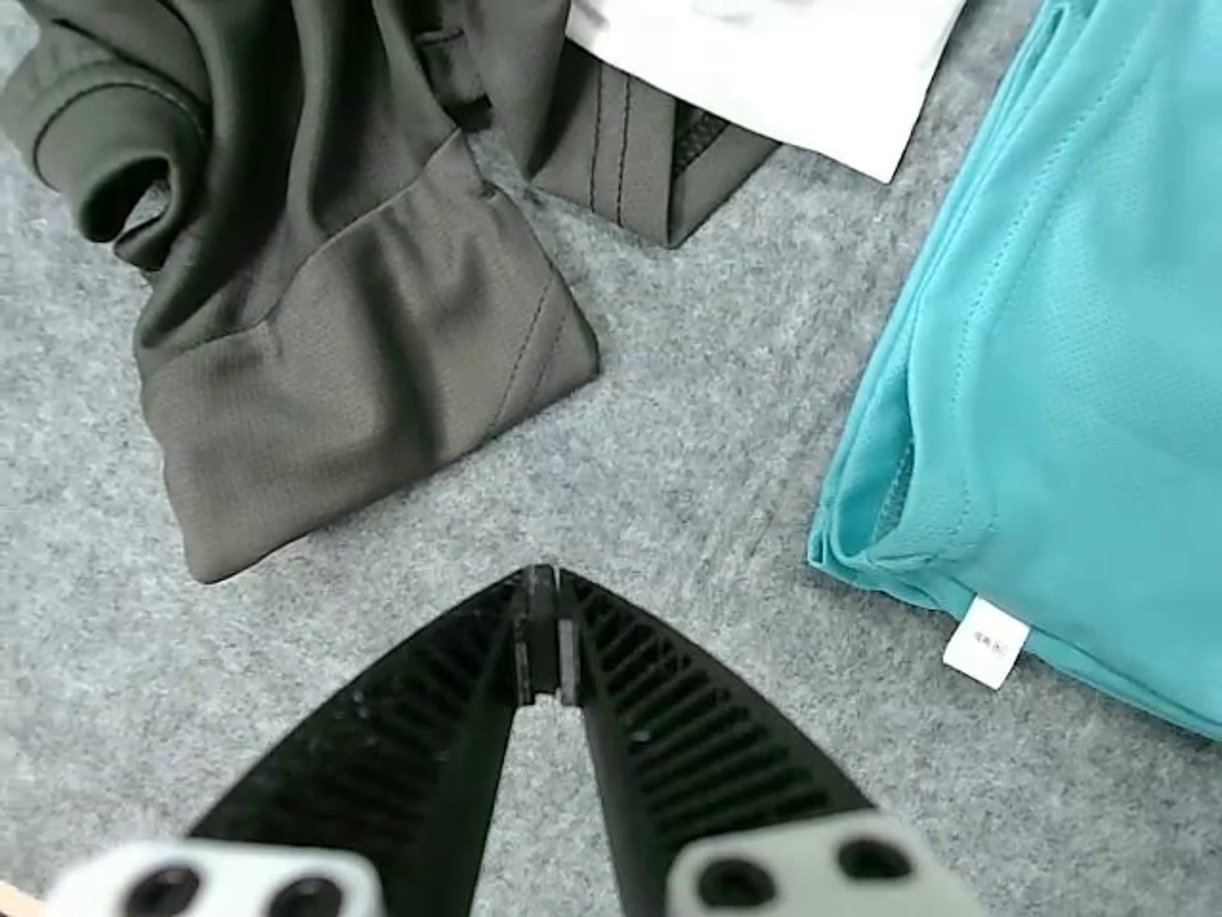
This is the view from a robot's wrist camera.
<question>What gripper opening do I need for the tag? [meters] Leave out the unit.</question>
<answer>0.014</answer>
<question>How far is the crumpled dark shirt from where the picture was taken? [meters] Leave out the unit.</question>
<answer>0.179</answer>
